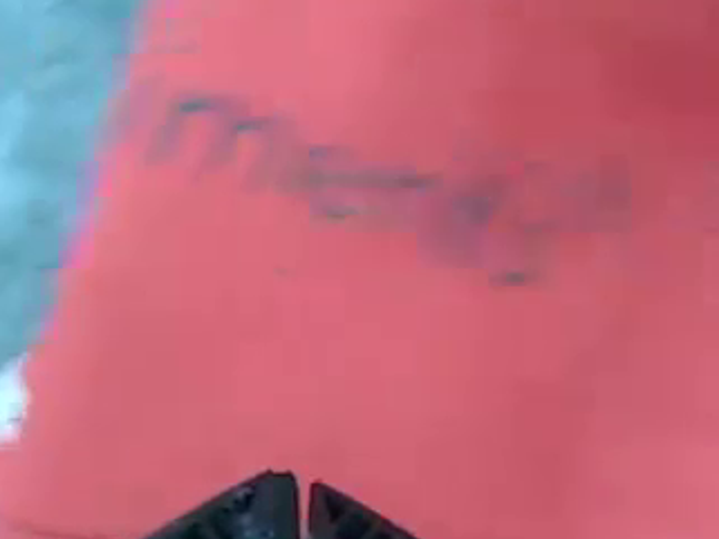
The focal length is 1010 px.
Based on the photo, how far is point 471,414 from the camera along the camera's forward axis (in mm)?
199

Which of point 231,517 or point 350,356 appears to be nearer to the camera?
point 231,517

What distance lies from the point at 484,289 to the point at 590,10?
0.181 ft

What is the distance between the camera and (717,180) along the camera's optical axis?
194 mm

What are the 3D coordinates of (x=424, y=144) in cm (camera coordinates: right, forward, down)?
(1.2, 19.5, -2.4)

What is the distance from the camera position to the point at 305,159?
19.7cm

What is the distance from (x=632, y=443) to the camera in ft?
0.647

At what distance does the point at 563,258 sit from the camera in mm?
196

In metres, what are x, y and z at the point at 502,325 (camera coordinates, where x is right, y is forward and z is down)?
(0.028, 0.198, 0.011)

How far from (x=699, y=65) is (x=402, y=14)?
5.6cm

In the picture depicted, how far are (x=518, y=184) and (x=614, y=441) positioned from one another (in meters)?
0.054

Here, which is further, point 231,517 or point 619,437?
point 619,437

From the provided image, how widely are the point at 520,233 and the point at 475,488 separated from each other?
0.051 meters

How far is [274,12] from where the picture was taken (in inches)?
7.69

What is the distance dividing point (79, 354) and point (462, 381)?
7.7 centimetres

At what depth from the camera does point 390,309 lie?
19.8cm

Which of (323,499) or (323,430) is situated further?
(323,430)

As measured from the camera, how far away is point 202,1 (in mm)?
196

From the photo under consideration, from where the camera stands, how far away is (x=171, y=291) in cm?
19.9

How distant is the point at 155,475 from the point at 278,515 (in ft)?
0.271

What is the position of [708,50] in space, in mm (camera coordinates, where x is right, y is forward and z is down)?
(65, 191, -41)
